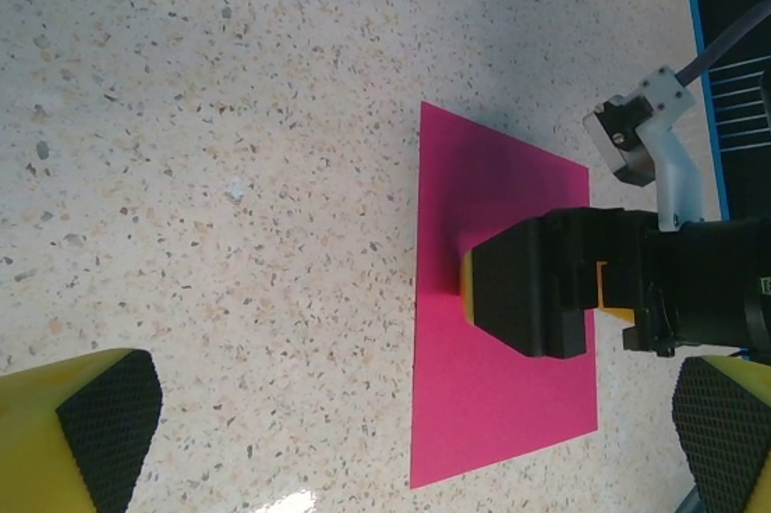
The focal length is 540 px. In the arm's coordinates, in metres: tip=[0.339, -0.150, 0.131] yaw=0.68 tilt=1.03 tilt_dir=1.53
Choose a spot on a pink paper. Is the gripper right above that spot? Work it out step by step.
Pink paper: at (490, 403)
Going straight down, the gripper lands at: (142, 342)
Gap right in the image ~ 0.189 m
Gap up in the image ~ -0.040 m
Image right, in the arm's axes = (cos(yaw), sin(yaw)) = (cos(0.68), sin(0.68)) = (0.778, 0.629)
Image up, in the arm's axes = (-sin(yaw), cos(yaw)) = (-0.629, 0.778)
Move = gap right * image right + gap up * image up = 0.189 * (0.778, 0.629) + (-0.040) * (-0.629, 0.778) = (0.172, 0.088) m
Target = tip + move = (0.339, -0.150) + (0.172, 0.088) = (0.511, -0.062) m
Distance to move = sqrt(0.172**2 + 0.088**2) = 0.193 m
Lined up (within 0.02 m)? 0.193 >= 0.02, so no
